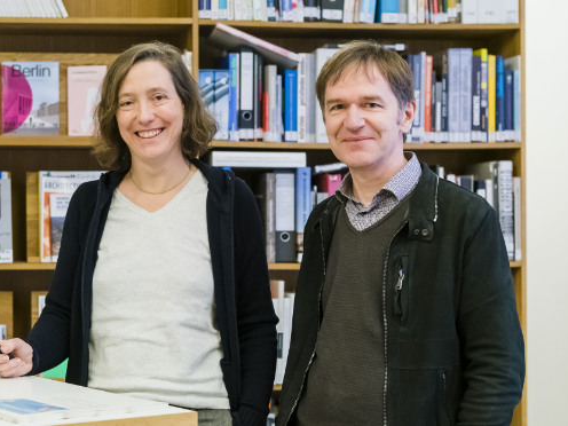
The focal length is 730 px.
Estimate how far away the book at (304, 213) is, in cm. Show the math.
Opposite edges: (300, 167), (300, 260)
Actual span ~ 31.6 cm
Apparent span = 260 - 167 = 93 px
Distance from the camera = focal length * actual span / apparent span = 730 * 31.6 / 93 = 248.0 cm
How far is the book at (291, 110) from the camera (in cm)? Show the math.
Opposite edges: (291, 69), (290, 141)
Actual span ~ 24.5 cm
Apparent span = sqrt((291 - 290)**2 + (141 - 69)**2) = 72 px
Distance from the camera = focal length * actual span / apparent span = 730 * 24.5 / 72 = 248.4 cm
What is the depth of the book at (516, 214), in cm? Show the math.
Opposite edges: (516, 176), (517, 261)
Actual span ~ 28.8 cm
Apparent span = sqrt((517 - 516)**2 + (261 - 176)**2) = 85 px
Distance from the camera = focal length * actual span / apparent span = 730 * 28.8 / 85 = 247.3 cm
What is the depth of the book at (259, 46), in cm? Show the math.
Opposite edges: (211, 31), (297, 64)
Actual span ~ 30.5 cm
Apparent span = sqrt((297 - 211)**2 + (64 - 31)**2) = 92 px
Distance from the camera = focal length * actual span / apparent span = 730 * 30.5 / 92 = 242.0 cm
